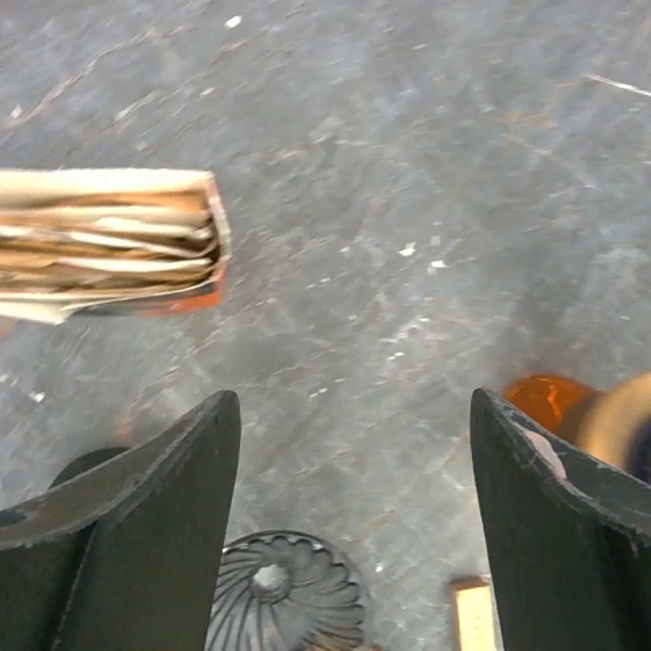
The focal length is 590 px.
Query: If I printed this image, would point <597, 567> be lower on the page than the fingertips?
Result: Yes.
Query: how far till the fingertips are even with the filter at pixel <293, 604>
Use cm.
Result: Around 2.8cm.
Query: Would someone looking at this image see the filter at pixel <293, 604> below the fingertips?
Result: Yes.
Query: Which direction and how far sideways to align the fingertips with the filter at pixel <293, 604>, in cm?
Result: Left: 4.4cm.
